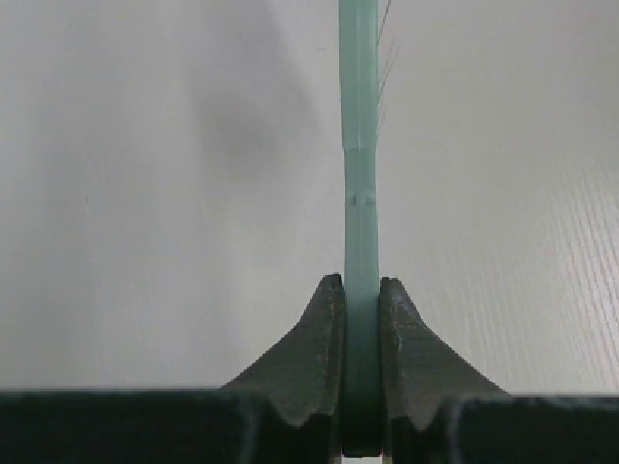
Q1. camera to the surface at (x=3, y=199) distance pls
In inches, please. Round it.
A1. 15 in from the camera.

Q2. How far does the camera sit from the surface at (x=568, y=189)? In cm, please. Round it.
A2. 33 cm.

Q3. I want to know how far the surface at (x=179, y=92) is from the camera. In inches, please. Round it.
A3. That's 15 in.

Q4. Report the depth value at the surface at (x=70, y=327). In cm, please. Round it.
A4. About 37 cm.

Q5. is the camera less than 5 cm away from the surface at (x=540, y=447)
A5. Yes.

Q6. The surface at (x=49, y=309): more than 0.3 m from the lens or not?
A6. Yes.

